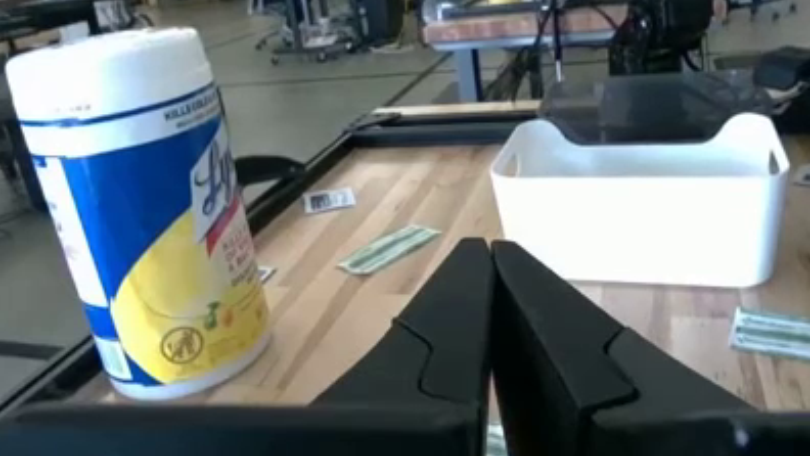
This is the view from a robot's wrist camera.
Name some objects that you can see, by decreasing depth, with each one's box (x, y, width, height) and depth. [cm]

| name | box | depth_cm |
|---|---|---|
| white paper tag | [303, 188, 53, 27] | 67.3 |
| white plastic bin | [491, 115, 299, 173] | 40.8 |
| disinfecting wipes canister | [6, 29, 264, 370] | 33.8 |

